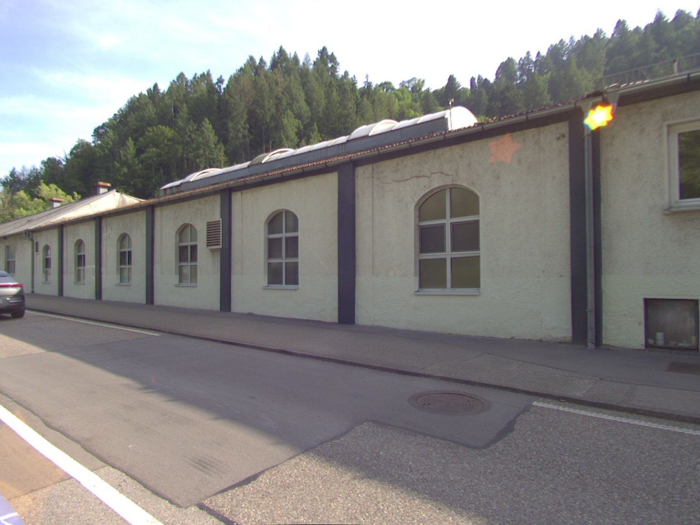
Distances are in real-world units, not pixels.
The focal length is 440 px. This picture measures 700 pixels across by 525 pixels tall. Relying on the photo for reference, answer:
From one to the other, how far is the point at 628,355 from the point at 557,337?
41.8 inches

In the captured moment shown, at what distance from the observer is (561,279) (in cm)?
793

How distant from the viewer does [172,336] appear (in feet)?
31.5

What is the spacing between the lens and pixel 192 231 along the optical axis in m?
15.4

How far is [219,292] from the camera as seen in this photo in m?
13.9

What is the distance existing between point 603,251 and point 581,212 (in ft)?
2.43

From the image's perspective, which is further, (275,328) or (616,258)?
(275,328)

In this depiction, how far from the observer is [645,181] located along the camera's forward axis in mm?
7252

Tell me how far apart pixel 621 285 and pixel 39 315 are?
13524mm

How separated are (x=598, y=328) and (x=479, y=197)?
314cm

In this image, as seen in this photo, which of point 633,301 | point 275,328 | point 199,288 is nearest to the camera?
point 633,301

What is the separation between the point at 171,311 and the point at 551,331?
1253 centimetres

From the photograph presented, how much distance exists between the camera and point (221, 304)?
13699 mm

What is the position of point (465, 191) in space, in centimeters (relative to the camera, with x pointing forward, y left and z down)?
(920, -236, -142)

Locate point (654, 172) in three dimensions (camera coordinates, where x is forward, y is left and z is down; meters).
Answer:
(7.18, -4.73, -1.37)

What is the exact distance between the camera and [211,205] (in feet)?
47.0

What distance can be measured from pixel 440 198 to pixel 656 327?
14.3 ft

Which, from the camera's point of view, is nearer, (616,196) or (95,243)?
(616,196)

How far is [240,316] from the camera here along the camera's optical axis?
13192 mm

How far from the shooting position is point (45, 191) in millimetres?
74613

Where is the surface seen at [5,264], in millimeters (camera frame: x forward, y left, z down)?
(29324, 24443, 138)

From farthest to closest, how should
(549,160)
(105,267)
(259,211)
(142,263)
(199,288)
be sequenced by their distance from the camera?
(105,267) → (142,263) → (199,288) → (259,211) → (549,160)

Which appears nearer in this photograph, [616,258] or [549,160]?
[616,258]
